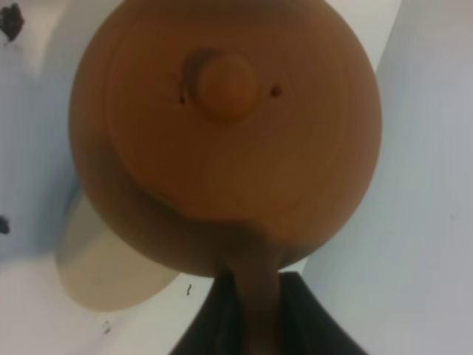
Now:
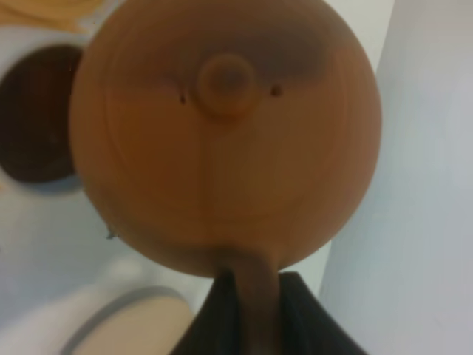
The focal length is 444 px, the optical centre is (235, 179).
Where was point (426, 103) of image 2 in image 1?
out of view
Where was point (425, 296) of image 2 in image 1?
[437, 193]
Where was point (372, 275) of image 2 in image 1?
[385, 171]
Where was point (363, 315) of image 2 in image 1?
[371, 211]
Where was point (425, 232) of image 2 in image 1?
[446, 128]
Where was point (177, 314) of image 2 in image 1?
hidden
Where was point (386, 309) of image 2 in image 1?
[395, 205]
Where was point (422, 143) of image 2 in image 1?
[456, 31]
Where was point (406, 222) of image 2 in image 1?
[428, 116]
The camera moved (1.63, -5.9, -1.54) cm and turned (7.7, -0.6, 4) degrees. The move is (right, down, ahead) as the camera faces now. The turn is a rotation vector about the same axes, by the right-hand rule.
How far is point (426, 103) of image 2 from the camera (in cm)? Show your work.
Match in image 1: out of view, so can't triangulate
Estimated depth ≈ 45.4 cm
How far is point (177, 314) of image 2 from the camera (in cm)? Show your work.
Match in image 1: hidden, so can't triangulate
Estimated depth ≈ 28.2 cm
